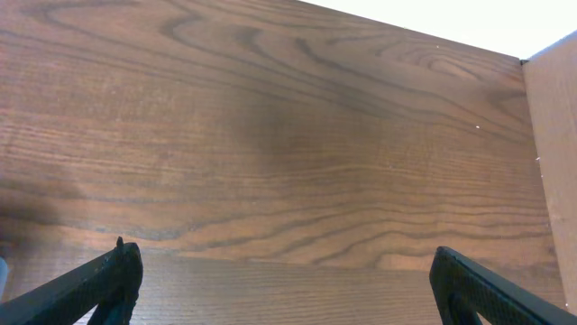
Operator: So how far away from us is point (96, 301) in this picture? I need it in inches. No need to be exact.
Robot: 3 inches.
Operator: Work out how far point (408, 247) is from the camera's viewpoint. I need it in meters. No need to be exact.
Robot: 0.36 meters.
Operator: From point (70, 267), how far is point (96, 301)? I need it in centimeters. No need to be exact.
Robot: 25 centimeters.
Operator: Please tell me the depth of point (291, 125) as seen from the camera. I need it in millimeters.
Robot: 360 millimeters.
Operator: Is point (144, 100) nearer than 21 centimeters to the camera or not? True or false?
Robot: False.
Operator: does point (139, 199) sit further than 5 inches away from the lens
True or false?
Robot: True.
